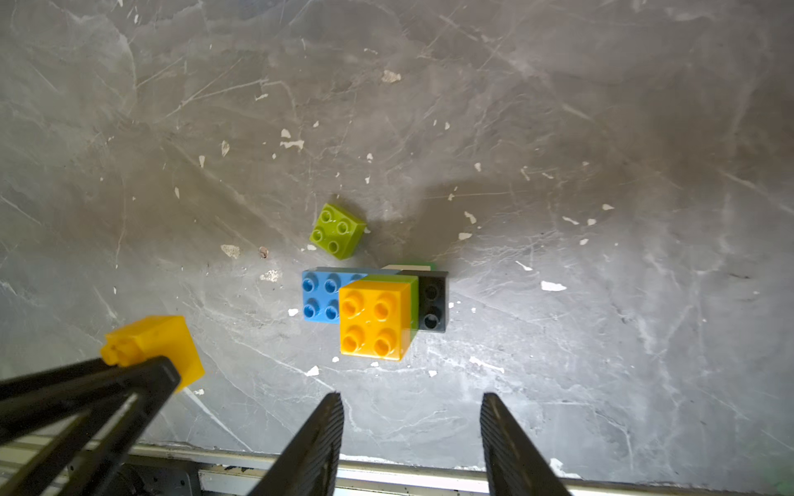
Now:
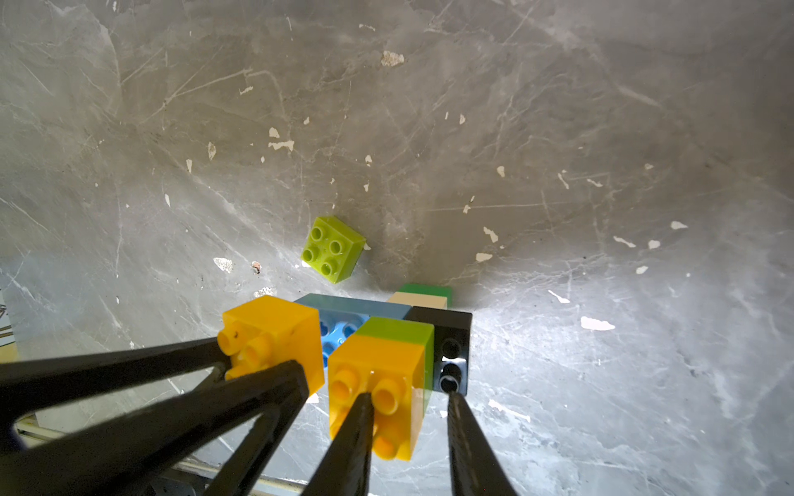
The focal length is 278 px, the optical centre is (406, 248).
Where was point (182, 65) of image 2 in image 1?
[200, 73]
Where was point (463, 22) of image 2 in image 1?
[447, 52]
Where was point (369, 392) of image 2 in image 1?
moved
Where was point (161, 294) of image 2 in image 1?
[163, 282]
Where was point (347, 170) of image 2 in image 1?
[351, 166]
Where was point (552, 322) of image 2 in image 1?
[519, 286]
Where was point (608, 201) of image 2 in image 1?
[558, 189]
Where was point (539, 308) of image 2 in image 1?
[508, 276]
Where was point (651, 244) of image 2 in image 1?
[590, 222]
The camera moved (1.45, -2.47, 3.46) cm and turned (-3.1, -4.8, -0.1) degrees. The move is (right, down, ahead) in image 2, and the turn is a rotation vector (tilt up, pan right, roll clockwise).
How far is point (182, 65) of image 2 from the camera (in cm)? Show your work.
Match in image 1: (200, 73)
Lens distortion: small, but non-square pixels can throw off triangulation
Depth by eye ≈ 21.6 cm
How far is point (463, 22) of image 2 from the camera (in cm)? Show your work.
Match in image 1: (447, 52)
Lens distortion: small, but non-square pixels can throw off triangulation
Depth by eye ≈ 15.5 cm
